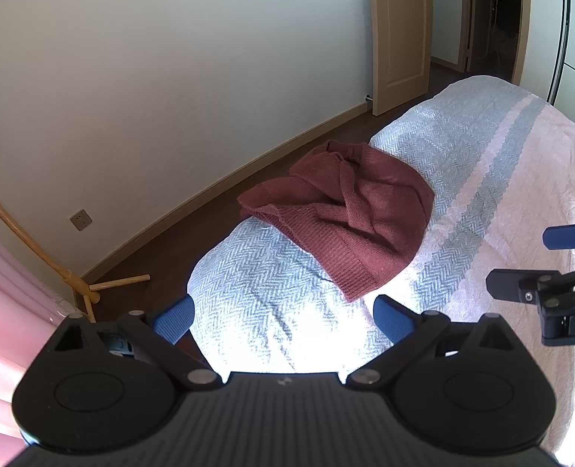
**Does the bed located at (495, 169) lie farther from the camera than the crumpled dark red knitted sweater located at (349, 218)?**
yes

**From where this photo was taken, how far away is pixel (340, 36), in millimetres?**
~1294 millimetres

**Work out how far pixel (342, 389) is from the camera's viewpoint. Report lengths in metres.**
~0.057 metres

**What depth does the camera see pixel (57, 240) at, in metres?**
~1.069 metres

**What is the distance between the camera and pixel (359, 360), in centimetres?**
~43.5 centimetres

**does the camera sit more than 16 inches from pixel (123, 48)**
yes

